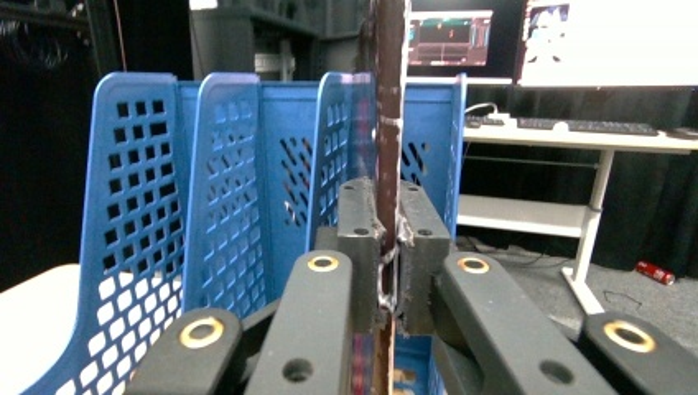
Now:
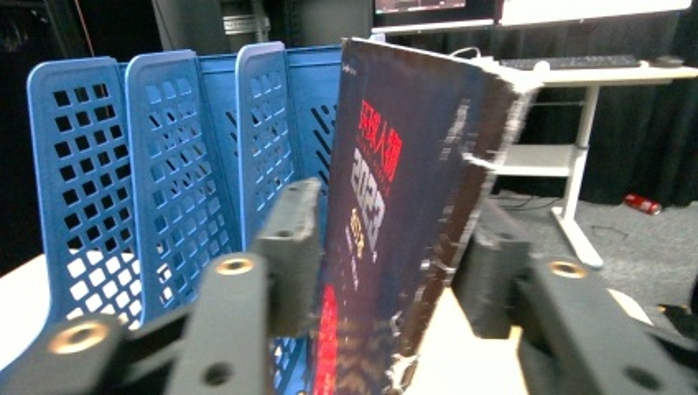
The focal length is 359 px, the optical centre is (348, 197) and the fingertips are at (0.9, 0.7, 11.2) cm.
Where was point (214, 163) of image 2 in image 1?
[261, 191]
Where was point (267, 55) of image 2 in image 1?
[342, 85]
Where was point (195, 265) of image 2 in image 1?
[230, 297]
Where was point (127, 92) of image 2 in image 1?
[198, 109]
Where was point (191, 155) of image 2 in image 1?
[242, 180]
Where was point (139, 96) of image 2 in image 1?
[207, 114]
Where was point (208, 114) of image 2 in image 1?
[262, 140]
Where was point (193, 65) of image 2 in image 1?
[256, 89]
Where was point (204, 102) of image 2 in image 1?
[261, 128]
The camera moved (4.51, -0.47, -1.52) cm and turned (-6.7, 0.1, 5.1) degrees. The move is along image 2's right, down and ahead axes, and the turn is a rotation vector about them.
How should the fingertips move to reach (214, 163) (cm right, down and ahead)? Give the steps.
Same point in image 1: (261, 191)
Lens distortion: small
Without the rotation = (261, 191) rotated by (6.7, -0.1, -5.1) degrees = (258, 157)
Parallax in x = 258 − 214 = 44 px
Pixels from centre = 258 − 348 = -90 px
Depth = (focal length × move right − pixels from centre × move ahead) / parallax = (359 × 4.51 − (-90) × (-1.52)) / 44 = (1619.09 − 136.8) / 44 = 1482.29 / 44 = 33.7 cm
Right of the camera = (x − centre x) × depth / focal length = (214 − 348) × 33.7 / 359 = -12.6 cm
Down from the camera = (y − centre y) × depth / focal length = (163 − 197) × 33.7 / 359 = -3.2 cm
Offset = (right, down, depth) − fingertips = (-12.6, -3.2, 33.7) − (0.9, 0.7, 11.2) = (-13.5, -3.9, 22.5) cm
Between the fingers? no
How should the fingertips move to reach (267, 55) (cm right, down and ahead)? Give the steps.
Same point in image 1: (342, 85)
Lens distortion: small
Without the rotation = (342, 85) rotated by (6.7, -0.1, -5.1) degrees = (329, 38)
Parallax in x = 329 − 267 = 62 px
Pixels from centre = 329 − 348 = -19 px
Depth = (focal length × move right − pixels from centre × move ahead) / parallax = (359 × 4.51 − (-19) × (-1.52)) / 62 = (1619.09 − 28.88) / 62 = 1590.21 / 62 = 25.6 cm
Right of the camera = (x − centre x) × depth / focal length = (267 − 348) × 25.6 / 359 = -5.8 cm
Down from the camera = (y − centre y) × depth / focal length = (55 − 197) × 25.6 / 359 = -10.1 cm
Offset = (right, down, depth) − fingertips = (-5.8, -10.1, 25.6) − (0.9, 0.7, 11.2) = (-6.7, -10.8, 14.4) cm
Between the fingers? no
